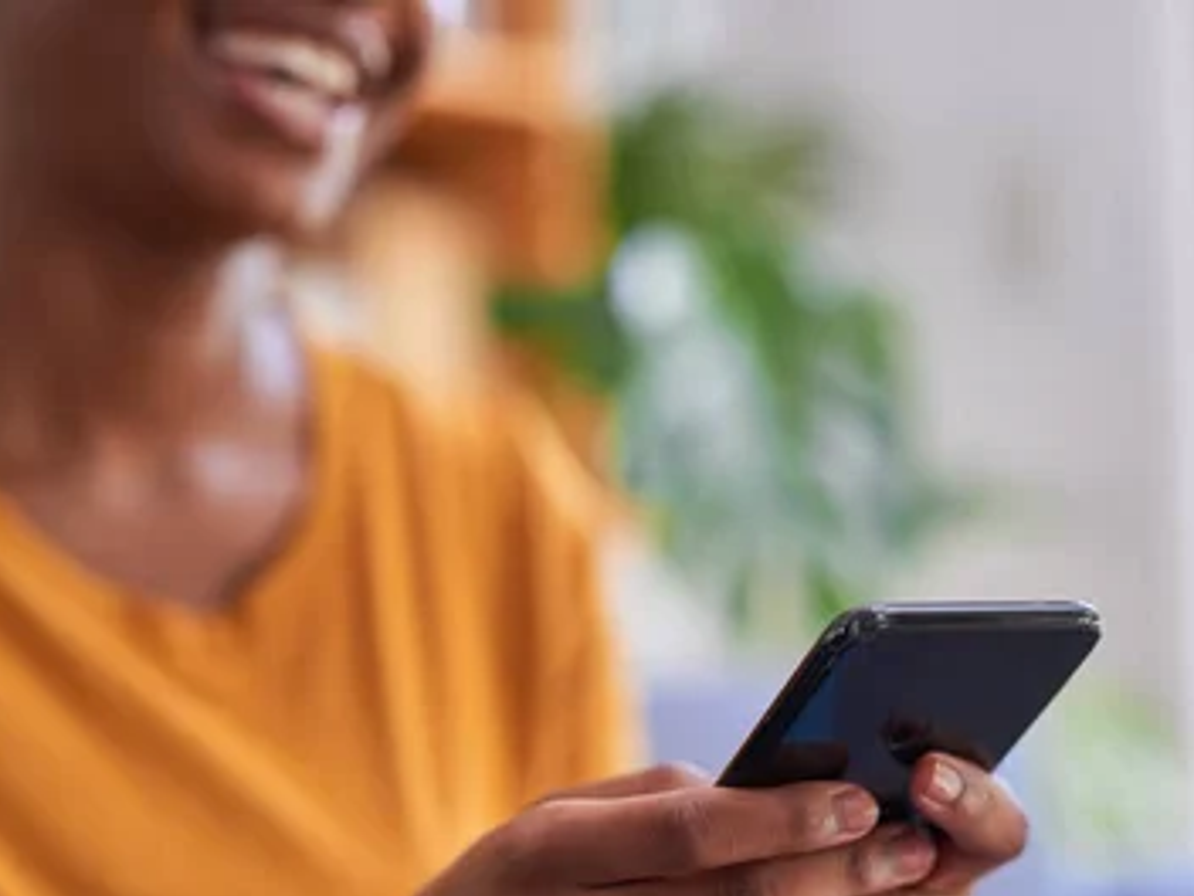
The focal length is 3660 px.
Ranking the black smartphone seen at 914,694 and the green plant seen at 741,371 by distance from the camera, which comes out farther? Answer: the green plant
